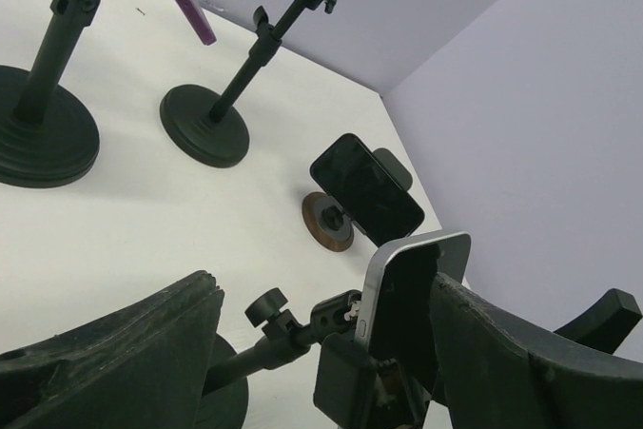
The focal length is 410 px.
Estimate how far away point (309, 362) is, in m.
0.442
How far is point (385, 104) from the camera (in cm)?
100.6
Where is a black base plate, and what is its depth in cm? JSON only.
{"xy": [213, 142], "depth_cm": 47.4}
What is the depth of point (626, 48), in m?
0.688
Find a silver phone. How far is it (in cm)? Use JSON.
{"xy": [409, 252], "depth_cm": 17.6}
